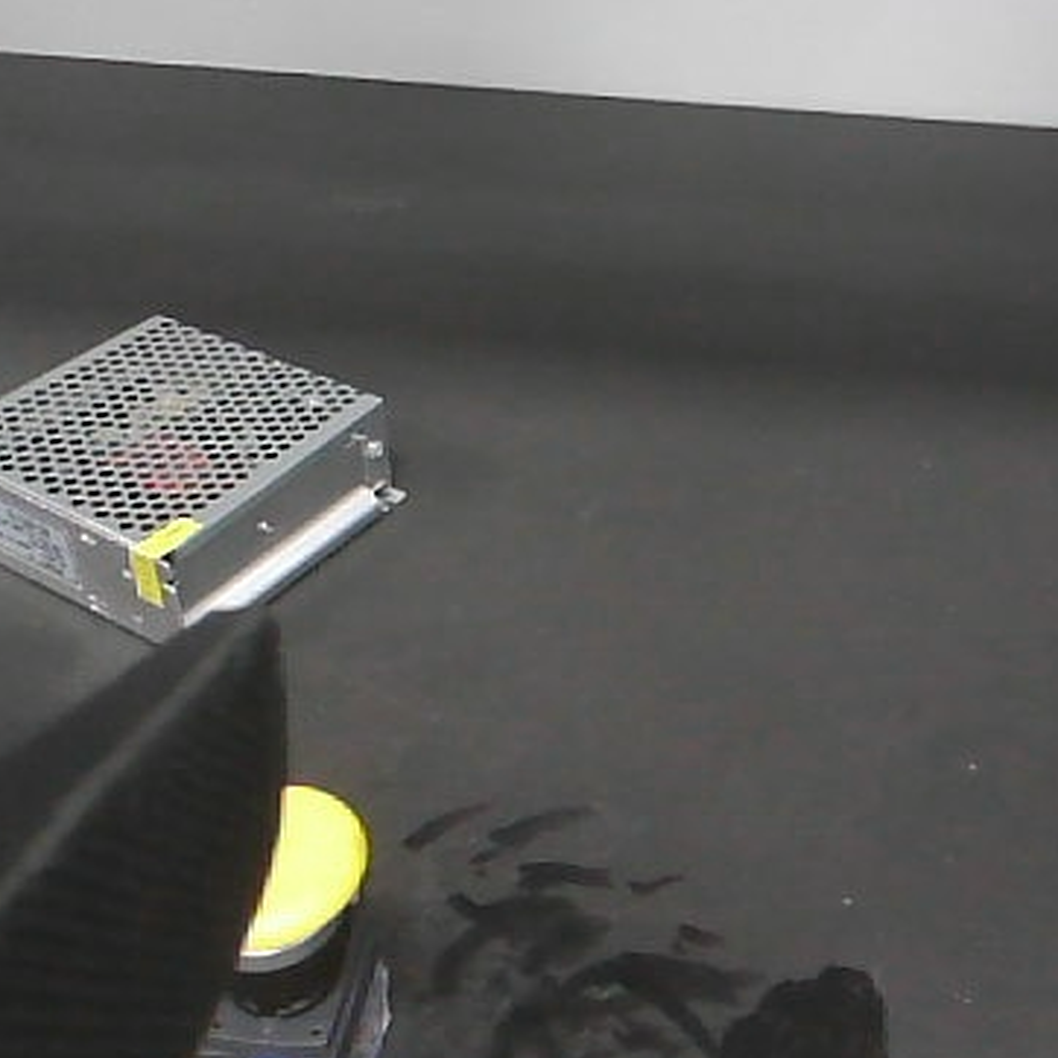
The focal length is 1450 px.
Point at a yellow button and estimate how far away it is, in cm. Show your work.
Pixel: (322, 849)
Opposite edges: (295, 945), (334, 795)
Apparent span = √((334 - 295)² + (945 - 795)²) = 155 px
Physical span ≈ 3.1 cm
Depth = focal length × physical span / apparent span = 1450 × 3.1 / 155 = 29.0 cm
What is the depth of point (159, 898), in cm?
9.6
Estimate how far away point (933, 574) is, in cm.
48.9
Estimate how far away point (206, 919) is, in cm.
10.3
